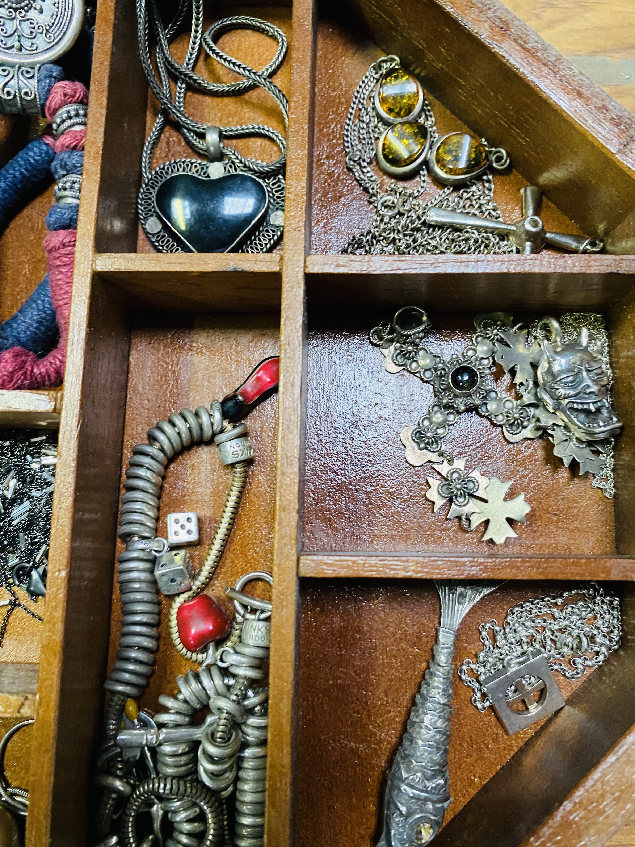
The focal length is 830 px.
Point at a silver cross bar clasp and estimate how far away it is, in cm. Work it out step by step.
Pixel: (519, 229)
Opposite edges: (428, 211), (602, 243)
Size in pixels = √((602 − 428)² + (243 − 211)²) = 177 px
Real size ≈ 5.0 cm
Distance from the camera = focal length × real size ÷ size in pixels = 830 × 5.0 ÷ 177 = 23.4 cm
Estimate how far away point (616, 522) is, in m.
0.232
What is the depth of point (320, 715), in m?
0.226
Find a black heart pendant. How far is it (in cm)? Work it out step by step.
Pixel: (212, 210)
Opposite edges: (157, 211), (266, 208)
Size in pixels = √((266 − 157)² + (211 − 208)²) = 109 px
Real size ≈ 3.1 cm
Distance from the camera = focal length × real size ÷ size in pixels = 830 × 3.1 ÷ 109 = 23.6 cm
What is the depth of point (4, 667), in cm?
23.4
